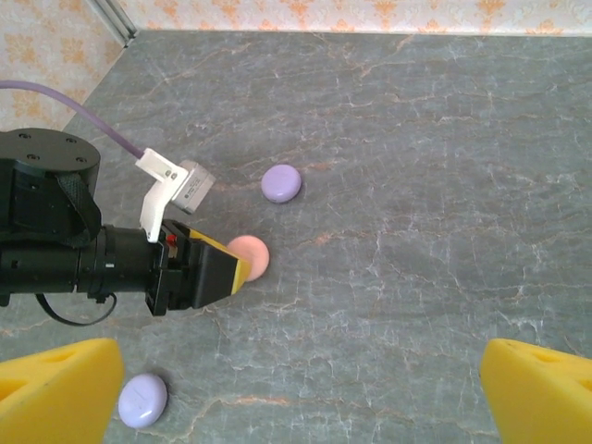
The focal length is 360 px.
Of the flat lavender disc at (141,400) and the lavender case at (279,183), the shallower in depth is the flat lavender disc.
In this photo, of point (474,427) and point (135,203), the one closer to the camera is point (474,427).
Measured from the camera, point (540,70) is 43.1cm away.
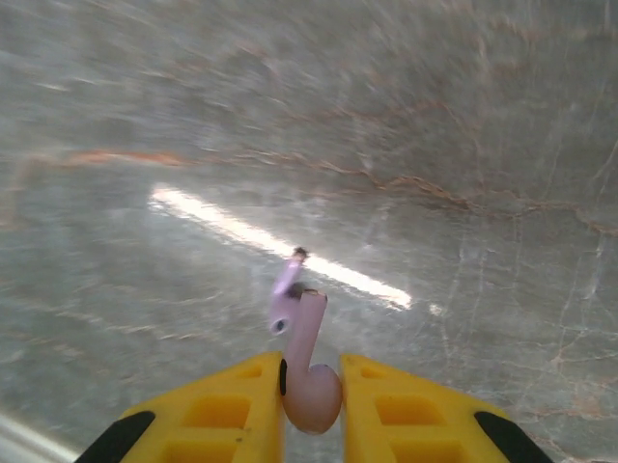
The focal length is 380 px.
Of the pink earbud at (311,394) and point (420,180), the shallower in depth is the pink earbud at (311,394).
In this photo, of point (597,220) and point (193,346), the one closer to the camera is point (597,220).
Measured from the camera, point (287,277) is 15.3cm away.
